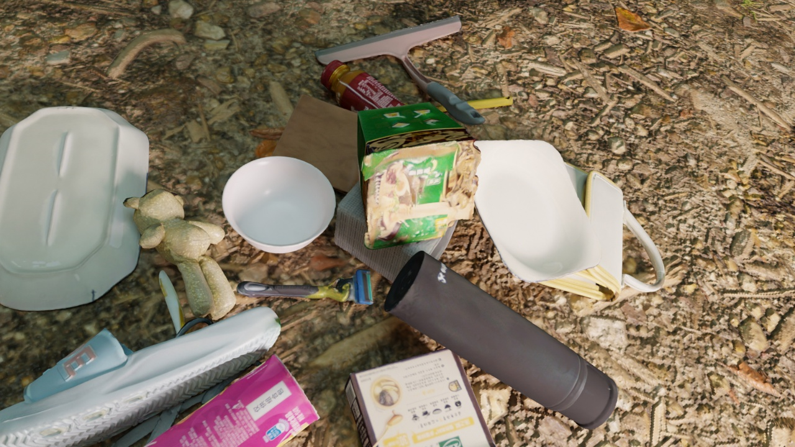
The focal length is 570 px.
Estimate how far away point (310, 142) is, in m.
0.696
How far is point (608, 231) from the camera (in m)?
0.676
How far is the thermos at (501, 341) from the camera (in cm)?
57.3
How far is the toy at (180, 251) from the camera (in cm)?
59.0
